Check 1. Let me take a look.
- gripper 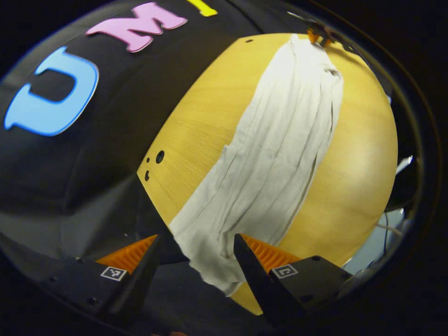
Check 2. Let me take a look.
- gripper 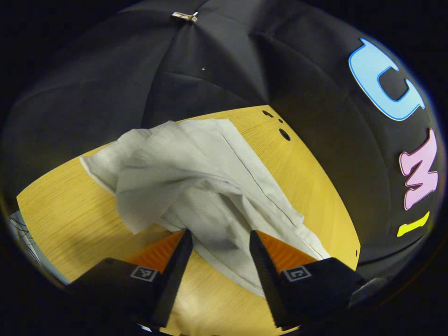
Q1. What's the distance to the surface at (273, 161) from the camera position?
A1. 0.292 m

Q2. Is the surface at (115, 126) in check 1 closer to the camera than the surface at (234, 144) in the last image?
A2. no

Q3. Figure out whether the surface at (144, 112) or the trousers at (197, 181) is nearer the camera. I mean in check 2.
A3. the trousers at (197, 181)

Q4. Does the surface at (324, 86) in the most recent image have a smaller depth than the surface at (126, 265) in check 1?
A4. no

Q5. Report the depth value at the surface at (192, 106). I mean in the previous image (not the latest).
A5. 0.488 m

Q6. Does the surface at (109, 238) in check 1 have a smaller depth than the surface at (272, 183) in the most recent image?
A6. no

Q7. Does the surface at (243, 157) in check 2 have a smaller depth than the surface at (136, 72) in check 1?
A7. yes

